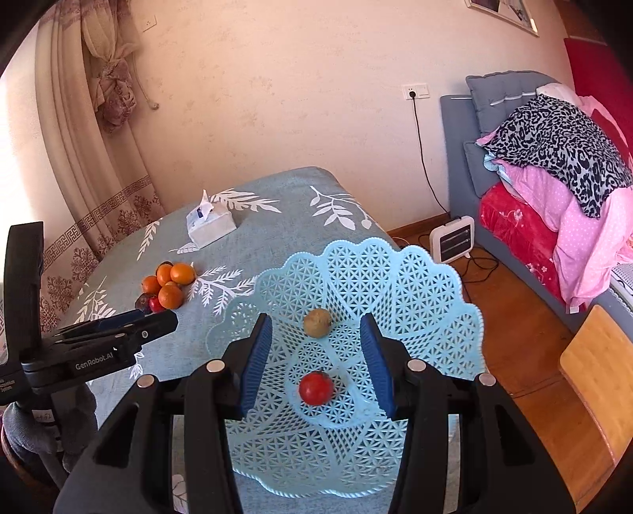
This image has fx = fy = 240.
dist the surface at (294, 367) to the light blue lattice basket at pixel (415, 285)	13.2cm
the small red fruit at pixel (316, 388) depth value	16.1cm
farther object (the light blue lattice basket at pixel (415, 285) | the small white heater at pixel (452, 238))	The small white heater
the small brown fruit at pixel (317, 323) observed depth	21.8cm
